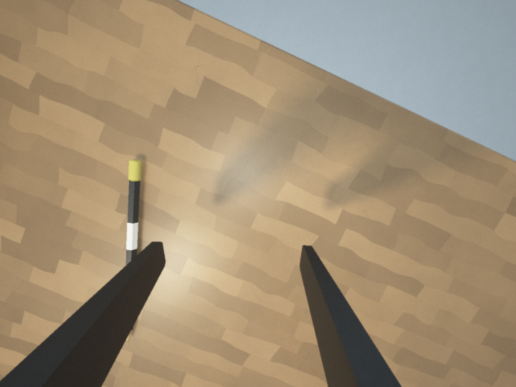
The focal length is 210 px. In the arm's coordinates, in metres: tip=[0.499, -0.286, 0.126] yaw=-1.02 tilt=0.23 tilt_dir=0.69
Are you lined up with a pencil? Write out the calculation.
Pencil: at (132, 211)
Where the gripper would land: (240, 228)
Offset right in the picture ≈ -0.072 m
Offset up in the picture ≈ 0.010 m
Picture right, in the arm's axes = (cos(yaw), sin(yaw)) = (cos(-1.02), sin(-1.02)) = (0.523, -0.852)
Picture up, in the arm's axes = (-sin(yaw), cos(yaw)) = (0.852, 0.523)
Move = offset right × picture right + offset up × picture up = -0.072 × (0.523, -0.852) + 0.010 × (0.852, 0.523) = (-0.029, 0.067) m
Goal = tip + move = (0.499, -0.286) + (-0.029, 0.067) = (0.470, -0.219) m
Length of the move = √((-0.029)² + 0.067²) = 0.073 m
Lined up (within 0.02 m)? 0.073 ≥ 0.02, so no
